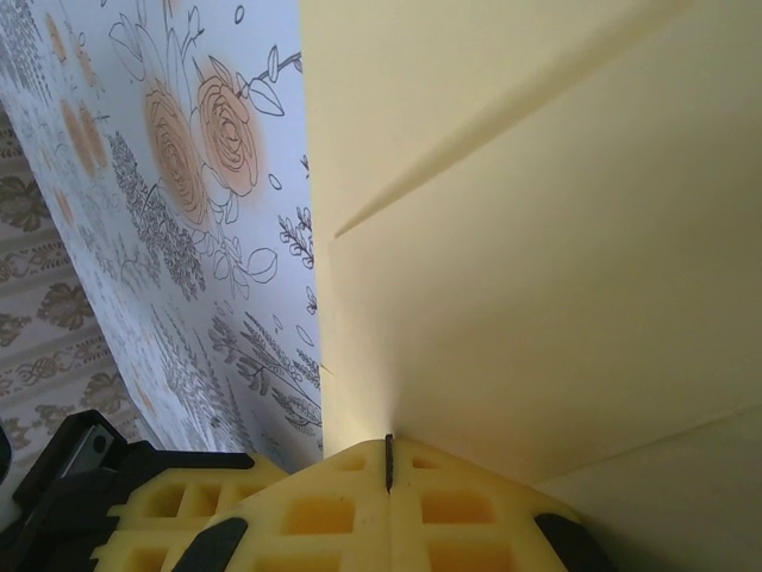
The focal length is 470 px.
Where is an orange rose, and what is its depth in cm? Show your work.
Position in the image: (175, 155)
Endpoints: (155, 89), (196, 223)
Size in pixels = √((196 − 155)² + (223 − 89)²) = 140 px
Physical size ≈ 3.8 cm
Distance = focal length × physical size / size in pixels = 470 × 3.8 / 140 = 12.8 cm
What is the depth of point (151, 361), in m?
0.333
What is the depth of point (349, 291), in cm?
8.6
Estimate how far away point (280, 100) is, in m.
0.082
